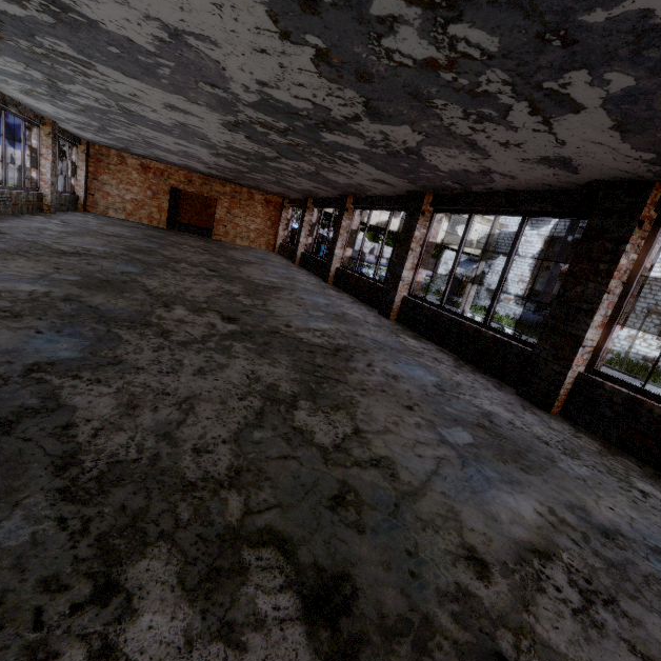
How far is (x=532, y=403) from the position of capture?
509 centimetres

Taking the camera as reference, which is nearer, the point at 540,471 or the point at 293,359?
the point at 540,471

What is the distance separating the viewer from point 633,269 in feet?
14.4

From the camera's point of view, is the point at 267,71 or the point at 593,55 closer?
the point at 593,55

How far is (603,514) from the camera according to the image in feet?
9.24

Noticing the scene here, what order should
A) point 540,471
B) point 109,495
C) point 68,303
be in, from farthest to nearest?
1. point 68,303
2. point 540,471
3. point 109,495

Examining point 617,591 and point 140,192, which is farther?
point 140,192

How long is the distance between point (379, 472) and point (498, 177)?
5.13 metres

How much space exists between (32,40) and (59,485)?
6141 mm

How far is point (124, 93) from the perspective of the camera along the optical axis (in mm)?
6096

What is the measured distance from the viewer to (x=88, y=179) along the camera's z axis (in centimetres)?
1665

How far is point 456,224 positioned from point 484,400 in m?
33.5

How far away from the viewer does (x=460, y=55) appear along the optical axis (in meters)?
2.61

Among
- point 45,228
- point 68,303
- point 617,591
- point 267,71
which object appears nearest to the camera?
point 617,591

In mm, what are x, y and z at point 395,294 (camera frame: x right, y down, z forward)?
(1670, -926, 8629)

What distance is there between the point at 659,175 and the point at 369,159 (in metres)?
4.20

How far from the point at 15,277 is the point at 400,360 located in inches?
235

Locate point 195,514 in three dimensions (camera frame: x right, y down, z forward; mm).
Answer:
(-758, 1033, 1898)

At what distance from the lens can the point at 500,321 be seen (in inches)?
969

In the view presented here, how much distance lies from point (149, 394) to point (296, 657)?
224cm

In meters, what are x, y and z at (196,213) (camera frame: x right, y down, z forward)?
(-10.62, -9.29, 26.80)

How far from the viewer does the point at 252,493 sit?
84.2 inches

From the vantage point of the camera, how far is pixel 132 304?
16.6 ft
